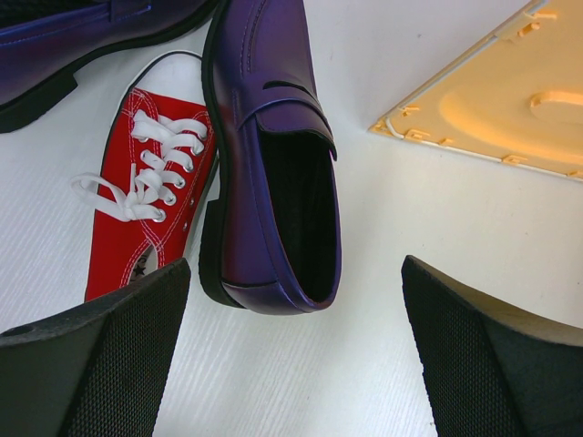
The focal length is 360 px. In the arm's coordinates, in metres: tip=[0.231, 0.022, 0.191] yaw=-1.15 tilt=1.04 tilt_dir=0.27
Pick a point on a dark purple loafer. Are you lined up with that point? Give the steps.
Dark purple loafer: pixel (270, 261)
Spot straight below the gripper: (261, 266)
Gap right in the image ≈ 0.004 m
Gap up in the image ≈ 0.002 m
Image right, in the arm's axes = (cos(yaw), sin(yaw)) = (cos(-1.15), sin(-1.15)) = (0.408, -0.913)
Image up, in the arm's axes = (-sin(yaw), cos(yaw)) = (0.913, 0.408)
Move = gap right × image right + gap up × image up = 0.004 × (0.408, -0.913) + 0.002 × (0.913, 0.408) = (0.003, -0.003) m
New position = tip + move = (0.231, 0.022) + (0.003, -0.003) = (0.234, 0.019) m
Length of the move = √(0.003² + (-0.003)²) = 0.004 m
Lined up (within 0.02 m)? 0.004 < 0.02, so yes
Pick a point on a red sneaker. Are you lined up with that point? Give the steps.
Red sneaker: pixel (160, 155)
Spot straight below the gripper: (261, 266)
Gap right in the image ≈ -0.070 m
Gap up in the image ≈ 0.085 m
Image right, in the arm's axes = (cos(yaw), sin(yaw)) = (cos(-1.15), sin(-1.15)) = (0.408, -0.913)
Image up, in the arm's axes = (-sin(yaw), cos(yaw)) = (0.913, 0.408)
Move = gap right × image right + gap up × image up = -0.070 × (0.408, -0.913) + 0.085 × (0.913, 0.408) = (0.049, 0.099) m
New position = tip + move = (0.231, 0.022) + (0.049, 0.099) = (0.280, 0.121) m
Length of the move = √(0.049² + 0.099²) = 0.110 m
Lined up (within 0.02 m)? 0.110 ≥ 0.02, so no
